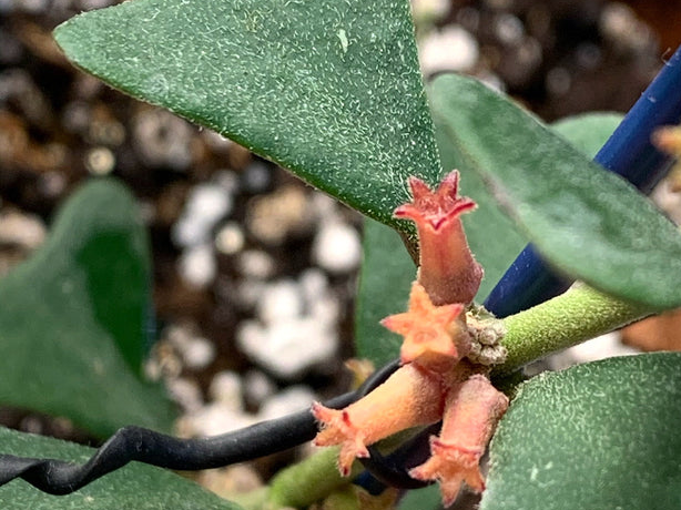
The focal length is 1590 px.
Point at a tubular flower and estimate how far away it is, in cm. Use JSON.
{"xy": [463, 437], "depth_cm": 10.5}
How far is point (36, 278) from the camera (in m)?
0.176
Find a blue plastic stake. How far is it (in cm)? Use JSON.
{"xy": [669, 100], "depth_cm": 11.9}
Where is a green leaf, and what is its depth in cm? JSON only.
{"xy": [568, 200], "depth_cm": 9.2}
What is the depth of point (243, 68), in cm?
11.4
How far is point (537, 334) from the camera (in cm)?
11.0
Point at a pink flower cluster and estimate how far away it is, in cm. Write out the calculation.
Location: (429, 357)
Endpoints: (416, 477), (453, 171)
Apparent size = sqrt((453 - 416)^2 + (477 - 171)^2) = 308 px
Actual size ≈ 2.1 cm
Depth = focal length * actual size / apparent size = 1590 * 2.1 / 308 = 10.8 cm
